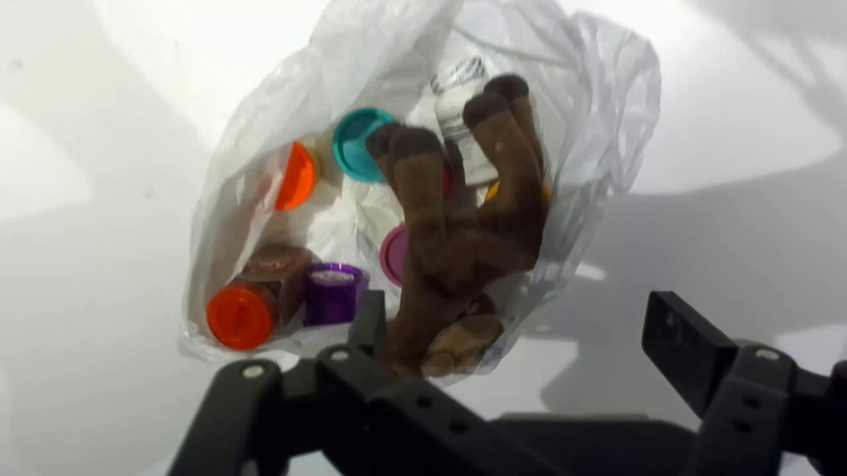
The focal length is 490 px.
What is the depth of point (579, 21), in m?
0.315
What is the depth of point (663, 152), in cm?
38.8
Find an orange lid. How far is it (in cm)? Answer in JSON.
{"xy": [298, 177], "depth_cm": 34.5}
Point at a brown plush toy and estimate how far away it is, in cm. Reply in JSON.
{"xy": [462, 258], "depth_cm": 27.0}
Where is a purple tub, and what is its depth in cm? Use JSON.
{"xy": [333, 297], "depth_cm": 38.5}
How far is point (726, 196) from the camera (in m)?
0.397
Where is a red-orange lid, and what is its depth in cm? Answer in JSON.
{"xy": [239, 317], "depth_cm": 31.5}
